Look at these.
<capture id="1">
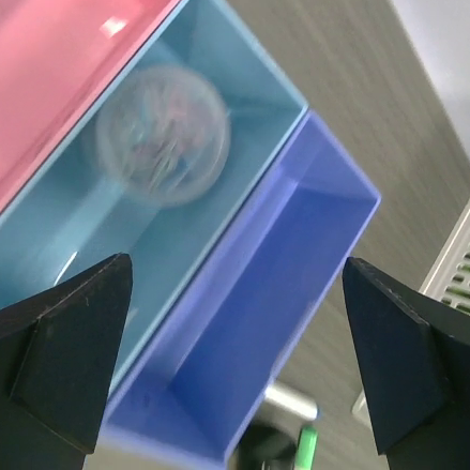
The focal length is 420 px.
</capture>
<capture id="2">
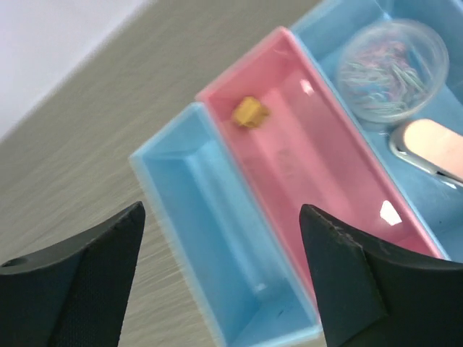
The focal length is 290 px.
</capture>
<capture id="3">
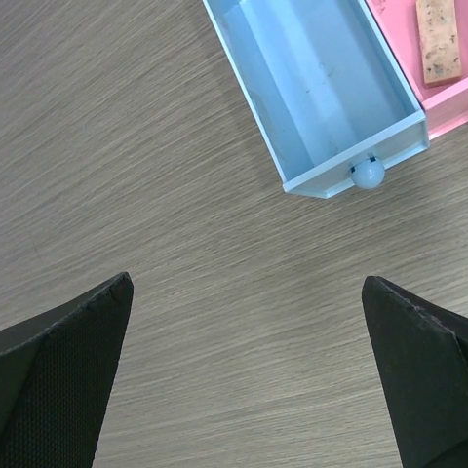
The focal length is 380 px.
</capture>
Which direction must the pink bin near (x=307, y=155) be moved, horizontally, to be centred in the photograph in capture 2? Left
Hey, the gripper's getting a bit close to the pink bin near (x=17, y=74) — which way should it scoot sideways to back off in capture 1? Right
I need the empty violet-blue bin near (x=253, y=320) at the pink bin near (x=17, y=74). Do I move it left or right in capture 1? Left
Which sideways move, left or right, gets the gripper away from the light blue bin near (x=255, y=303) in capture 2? Left
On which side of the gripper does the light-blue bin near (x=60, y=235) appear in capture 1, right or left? Left
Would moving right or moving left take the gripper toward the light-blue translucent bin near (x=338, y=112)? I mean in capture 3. Right
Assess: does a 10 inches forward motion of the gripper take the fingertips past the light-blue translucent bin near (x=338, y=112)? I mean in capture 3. Yes
